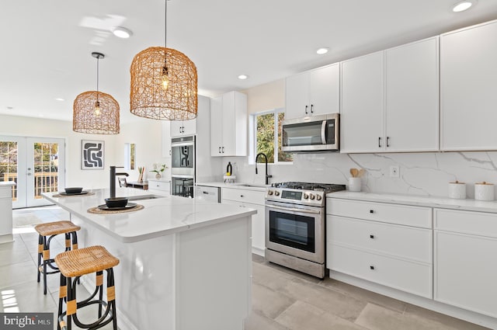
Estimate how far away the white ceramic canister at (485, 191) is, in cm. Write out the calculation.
Opposite edges: (474, 191), (495, 191)
True size ≈ 18.4 cm
Size in pixels = 495 − 474 = 21 px
Focal length ≈ 260 px
Depth = focal length × true size / size in pixels = 260 × 18.4 / 21 = 227.8 cm
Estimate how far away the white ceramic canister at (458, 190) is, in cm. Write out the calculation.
Opposite edges: (457, 180), (457, 199)
True size ≈ 17.0 cm
Size in pixels = 199 − 180 = 19 px
Depth = focal length × true size / size in pixels = 260 × 17.0 / 19 = 232.6 cm
